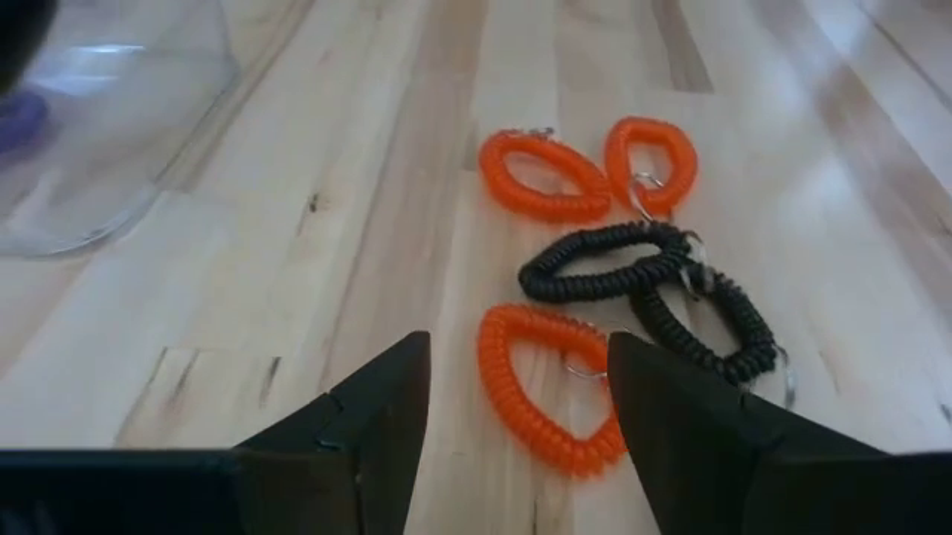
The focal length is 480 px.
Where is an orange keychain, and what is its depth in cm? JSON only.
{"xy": [557, 208], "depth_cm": 19.9}
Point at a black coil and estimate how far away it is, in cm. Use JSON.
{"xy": [551, 287], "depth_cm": 16.9}
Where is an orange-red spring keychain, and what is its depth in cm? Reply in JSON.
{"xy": [580, 455], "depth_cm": 13.7}
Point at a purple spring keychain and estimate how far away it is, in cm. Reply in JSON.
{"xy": [24, 110], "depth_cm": 21.8}
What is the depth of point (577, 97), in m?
0.26
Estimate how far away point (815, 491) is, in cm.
5.0
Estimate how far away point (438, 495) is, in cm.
13.6
